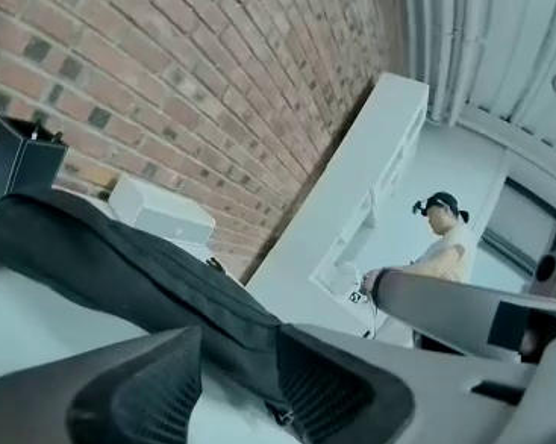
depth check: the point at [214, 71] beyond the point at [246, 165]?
No.

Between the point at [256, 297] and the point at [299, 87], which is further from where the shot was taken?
The point at [256, 297].

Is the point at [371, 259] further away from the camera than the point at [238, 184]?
Yes.

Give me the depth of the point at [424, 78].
Around 161.8 centimetres.

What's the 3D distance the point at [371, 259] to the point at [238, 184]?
Around 161.1 centimetres.

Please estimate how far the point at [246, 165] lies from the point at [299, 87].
Around 36.5 centimetres.

